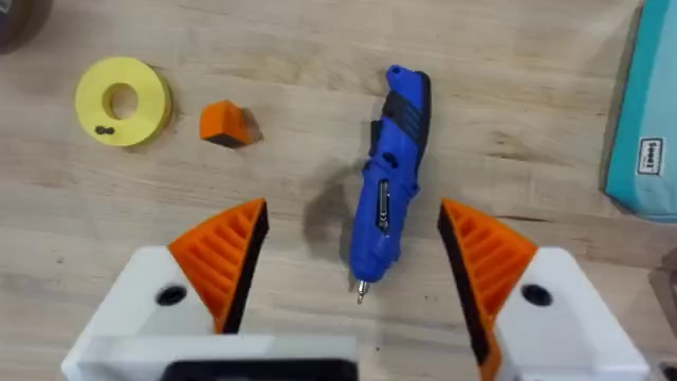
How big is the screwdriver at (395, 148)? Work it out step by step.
Real span: about 20.1 cm
Endpoints: (371, 282), (410, 70)
Apparent span = sqrt((410 - 371)^2 + (282 - 70)^2) = 216 px
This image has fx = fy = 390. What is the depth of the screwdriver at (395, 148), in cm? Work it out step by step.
Depth = focal length * real span / apparent span = 390 * 20.1 / 216 = 36.3 cm
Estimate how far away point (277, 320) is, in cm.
39.8
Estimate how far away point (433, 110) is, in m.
0.40
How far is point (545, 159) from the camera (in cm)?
39.7
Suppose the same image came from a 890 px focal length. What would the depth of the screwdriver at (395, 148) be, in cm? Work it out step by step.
Depth = focal length * real span / apparent span = 890 * 20.1 / 216 = 82.8 cm
